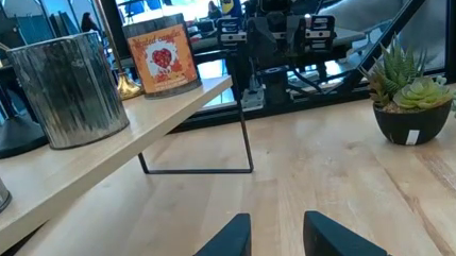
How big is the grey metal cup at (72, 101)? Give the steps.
Physical size ≈ 8.5 cm
Endpoints: (51, 40), (87, 143)
Apparent size = sqrt((87 - 51)^2 + (143 - 40)^2) = 109 px
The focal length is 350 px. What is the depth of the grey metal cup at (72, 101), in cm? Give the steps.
Distance from the camera = focal length * physical size / apparent size = 350 * 8.5 / 109 = 27.3 cm
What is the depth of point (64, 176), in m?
0.235
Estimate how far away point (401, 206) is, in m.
0.364
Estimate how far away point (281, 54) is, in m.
0.531
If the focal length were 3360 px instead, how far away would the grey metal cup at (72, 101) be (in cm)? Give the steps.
Distance from the camera = focal length * physical size / apparent size = 3360 * 8.5 / 109 = 262.0 cm
